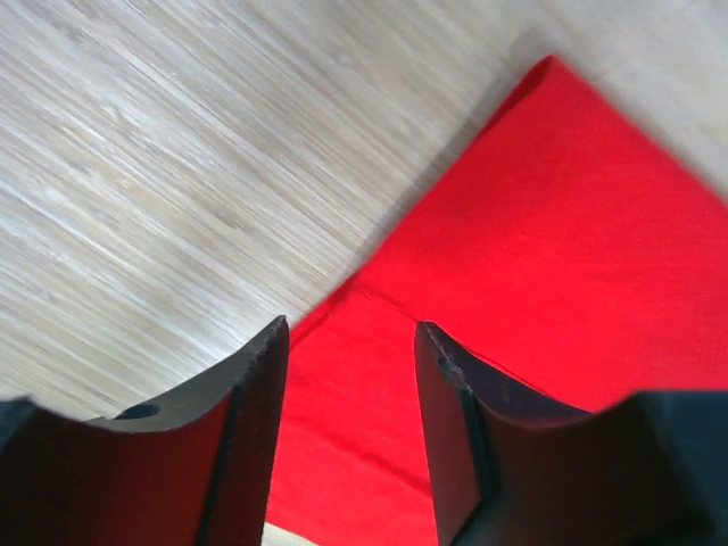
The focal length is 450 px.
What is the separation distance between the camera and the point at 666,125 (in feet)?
0.548

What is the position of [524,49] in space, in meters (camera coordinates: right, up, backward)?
(0.058, 0.081, -0.159)

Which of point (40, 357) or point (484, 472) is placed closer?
point (484, 472)

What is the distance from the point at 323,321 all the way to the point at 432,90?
0.122 metres

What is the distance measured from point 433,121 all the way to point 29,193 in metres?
0.193

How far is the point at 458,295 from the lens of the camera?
214 millimetres

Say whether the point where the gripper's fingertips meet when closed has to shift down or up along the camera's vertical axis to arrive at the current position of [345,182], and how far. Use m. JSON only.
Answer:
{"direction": "up", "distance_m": 0.058}

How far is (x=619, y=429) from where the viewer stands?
40 mm

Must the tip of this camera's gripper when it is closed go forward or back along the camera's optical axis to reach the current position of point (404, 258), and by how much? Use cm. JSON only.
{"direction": "forward", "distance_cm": 5.9}

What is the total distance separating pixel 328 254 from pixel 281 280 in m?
0.029

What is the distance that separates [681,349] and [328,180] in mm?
189

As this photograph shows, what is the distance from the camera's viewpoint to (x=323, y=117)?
18.0 cm

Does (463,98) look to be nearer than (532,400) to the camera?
No

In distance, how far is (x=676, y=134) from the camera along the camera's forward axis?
16.8cm

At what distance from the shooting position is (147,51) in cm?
17.4

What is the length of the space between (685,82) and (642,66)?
0.017 m

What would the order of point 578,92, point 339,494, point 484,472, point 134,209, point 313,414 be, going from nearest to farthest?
point 484,472 → point 578,92 → point 134,209 → point 313,414 → point 339,494

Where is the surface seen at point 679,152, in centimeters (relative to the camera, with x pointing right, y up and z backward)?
(12.2, 4.8, -17.2)

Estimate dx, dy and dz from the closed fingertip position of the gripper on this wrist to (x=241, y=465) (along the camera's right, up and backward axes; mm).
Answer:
(-20, -18, 66)

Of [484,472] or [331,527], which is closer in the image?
[484,472]

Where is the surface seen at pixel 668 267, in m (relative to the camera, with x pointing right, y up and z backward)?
(0.133, 0.003, -0.194)

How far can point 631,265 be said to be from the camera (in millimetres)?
196

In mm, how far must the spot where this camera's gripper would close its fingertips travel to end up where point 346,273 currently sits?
70

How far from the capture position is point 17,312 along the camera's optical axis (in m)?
0.253

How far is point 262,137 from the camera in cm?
18.6

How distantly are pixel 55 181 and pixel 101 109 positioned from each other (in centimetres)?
4.7

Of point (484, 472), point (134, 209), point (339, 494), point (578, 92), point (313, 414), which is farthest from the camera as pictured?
point (339, 494)
